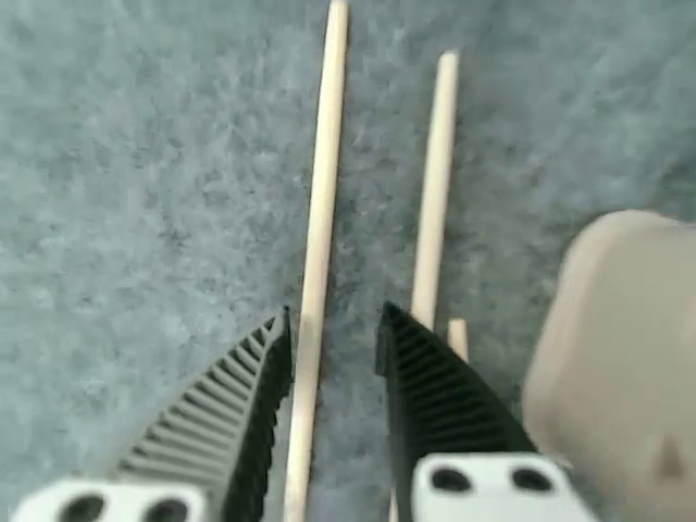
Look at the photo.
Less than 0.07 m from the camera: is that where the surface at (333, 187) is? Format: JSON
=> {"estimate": false}
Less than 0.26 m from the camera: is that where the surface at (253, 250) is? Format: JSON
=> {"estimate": true}
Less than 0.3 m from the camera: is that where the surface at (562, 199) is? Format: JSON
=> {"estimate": true}
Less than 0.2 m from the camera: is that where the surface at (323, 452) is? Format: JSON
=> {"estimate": true}
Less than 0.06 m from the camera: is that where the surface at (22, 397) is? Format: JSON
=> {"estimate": false}
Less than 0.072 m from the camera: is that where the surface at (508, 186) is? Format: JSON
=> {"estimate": false}
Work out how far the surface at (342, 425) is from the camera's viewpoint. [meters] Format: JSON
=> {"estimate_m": 0.140}
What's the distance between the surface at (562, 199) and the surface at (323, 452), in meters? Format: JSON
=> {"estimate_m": 0.097}
